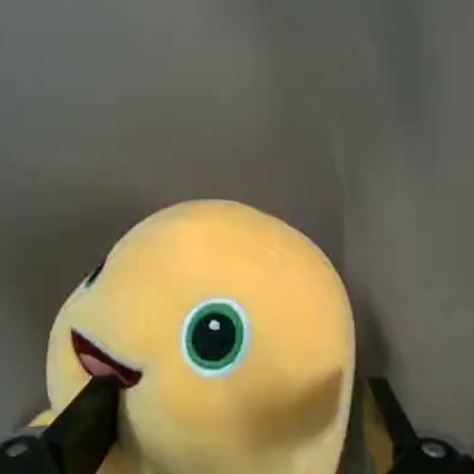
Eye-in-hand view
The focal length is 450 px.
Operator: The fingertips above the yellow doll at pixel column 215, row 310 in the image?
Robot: no
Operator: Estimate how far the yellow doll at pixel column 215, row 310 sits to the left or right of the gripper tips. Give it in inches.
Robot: 0.3 inches left
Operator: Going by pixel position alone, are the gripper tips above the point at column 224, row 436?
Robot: yes
